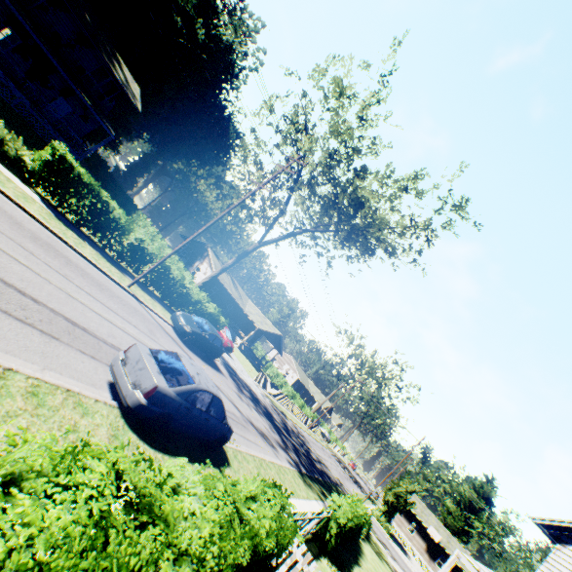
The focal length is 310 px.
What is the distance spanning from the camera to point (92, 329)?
9094mm

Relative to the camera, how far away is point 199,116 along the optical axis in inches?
2017

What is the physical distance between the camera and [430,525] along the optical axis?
46.1m

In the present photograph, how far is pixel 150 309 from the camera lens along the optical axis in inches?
672

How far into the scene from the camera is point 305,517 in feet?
31.0

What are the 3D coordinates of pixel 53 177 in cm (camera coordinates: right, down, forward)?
(-1059, -490, 1428)

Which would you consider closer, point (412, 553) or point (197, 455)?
point (197, 455)

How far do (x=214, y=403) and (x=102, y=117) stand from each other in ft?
94.3

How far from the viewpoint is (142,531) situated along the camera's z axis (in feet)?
9.47

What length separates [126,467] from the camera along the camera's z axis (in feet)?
9.94

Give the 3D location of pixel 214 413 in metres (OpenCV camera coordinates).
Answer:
(-2.06, 3.70, 8.99)

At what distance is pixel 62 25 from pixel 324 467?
46673mm

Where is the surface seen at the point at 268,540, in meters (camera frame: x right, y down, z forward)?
(-0.26, 3.84, 4.67)

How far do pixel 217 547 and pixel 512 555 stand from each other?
11253 cm

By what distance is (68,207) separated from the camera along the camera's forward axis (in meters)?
15.3

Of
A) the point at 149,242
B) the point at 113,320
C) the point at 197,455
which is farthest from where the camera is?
the point at 149,242

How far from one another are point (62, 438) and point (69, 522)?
12.5ft

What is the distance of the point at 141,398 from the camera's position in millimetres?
6931

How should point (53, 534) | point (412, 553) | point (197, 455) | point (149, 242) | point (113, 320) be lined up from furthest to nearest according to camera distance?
point (412, 553), point (149, 242), point (113, 320), point (197, 455), point (53, 534)

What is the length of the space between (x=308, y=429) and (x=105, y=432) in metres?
49.9

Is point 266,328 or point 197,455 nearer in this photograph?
point 197,455

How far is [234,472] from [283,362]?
65426mm

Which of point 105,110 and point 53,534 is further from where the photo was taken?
point 105,110
